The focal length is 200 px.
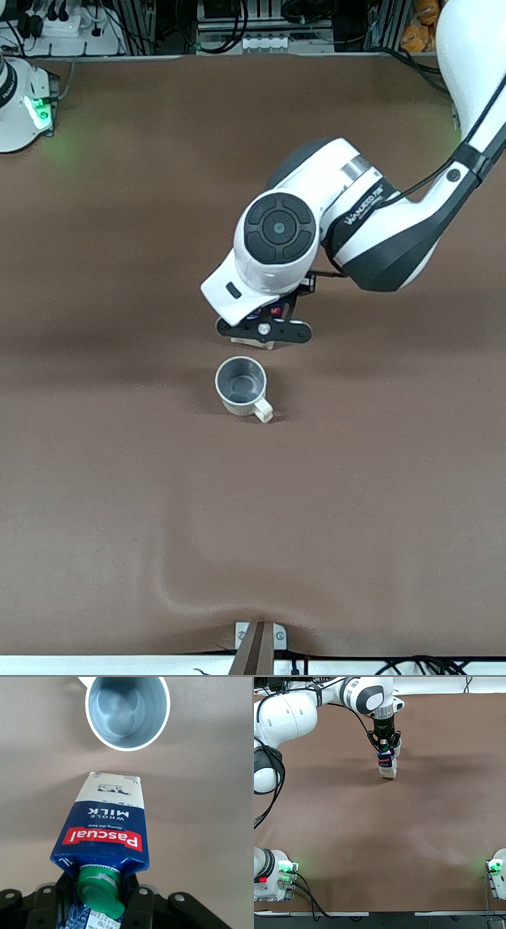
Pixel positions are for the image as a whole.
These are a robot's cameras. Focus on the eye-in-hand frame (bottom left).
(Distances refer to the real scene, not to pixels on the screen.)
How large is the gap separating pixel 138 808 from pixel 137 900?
3.61 inches

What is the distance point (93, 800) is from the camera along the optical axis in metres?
0.189

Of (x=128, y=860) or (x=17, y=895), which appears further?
(x=128, y=860)

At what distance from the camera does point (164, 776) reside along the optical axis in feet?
1.076

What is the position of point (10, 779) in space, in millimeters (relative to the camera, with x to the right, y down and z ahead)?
(-178, -36, 301)

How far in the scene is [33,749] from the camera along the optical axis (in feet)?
0.948

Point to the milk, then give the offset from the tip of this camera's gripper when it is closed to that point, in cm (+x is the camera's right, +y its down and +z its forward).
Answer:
[106, 829], offset (0.6, -4.4, -1.3)

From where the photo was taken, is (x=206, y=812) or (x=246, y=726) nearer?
(x=246, y=726)

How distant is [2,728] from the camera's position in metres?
0.273

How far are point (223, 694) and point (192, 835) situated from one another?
230 mm

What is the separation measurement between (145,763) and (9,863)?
302 millimetres

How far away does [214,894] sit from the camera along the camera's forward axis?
17.58 inches

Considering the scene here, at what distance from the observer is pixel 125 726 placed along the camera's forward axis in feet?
0.953

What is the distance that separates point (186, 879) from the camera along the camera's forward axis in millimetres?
421

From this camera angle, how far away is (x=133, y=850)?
135 millimetres

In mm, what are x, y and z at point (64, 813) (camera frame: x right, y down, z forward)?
(-103, 18, 333)

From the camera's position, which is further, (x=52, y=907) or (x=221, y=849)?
(x=221, y=849)

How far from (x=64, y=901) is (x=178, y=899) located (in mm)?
67
